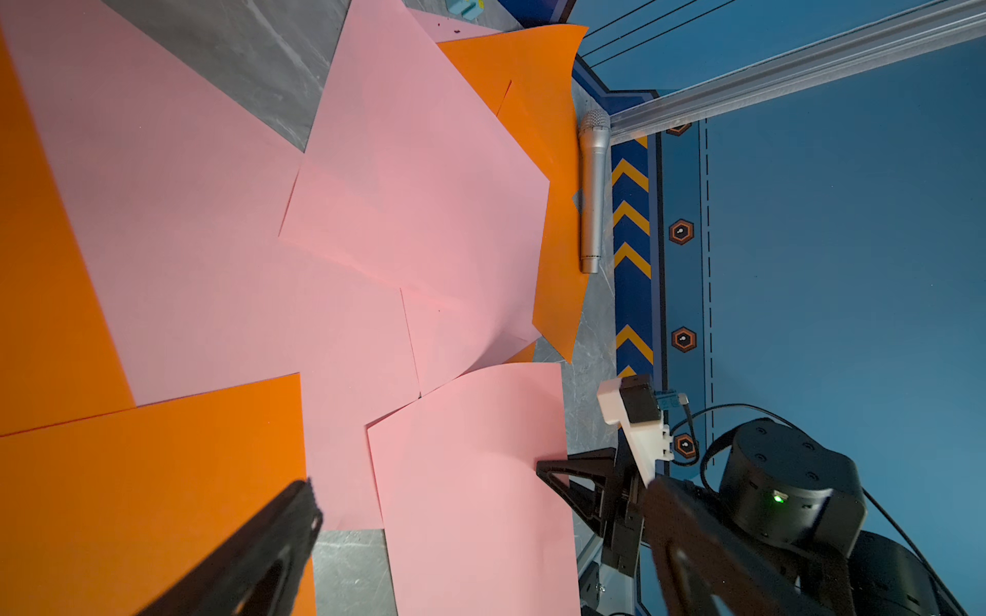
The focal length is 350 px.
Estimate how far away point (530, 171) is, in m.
0.436
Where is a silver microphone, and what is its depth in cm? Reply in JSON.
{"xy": [593, 129], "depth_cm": 51.8}
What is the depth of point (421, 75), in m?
0.300
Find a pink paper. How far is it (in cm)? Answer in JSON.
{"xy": [480, 537], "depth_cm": 35.3}
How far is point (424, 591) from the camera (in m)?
0.297
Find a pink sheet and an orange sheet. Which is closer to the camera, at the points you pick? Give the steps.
Pink sheet: pixel (419, 199), depth: about 29.8 cm
Orange sheet: pixel (515, 67), depth: about 41.2 cm
Compare the depths: 29.8 < 41.2
Closer: pink sheet
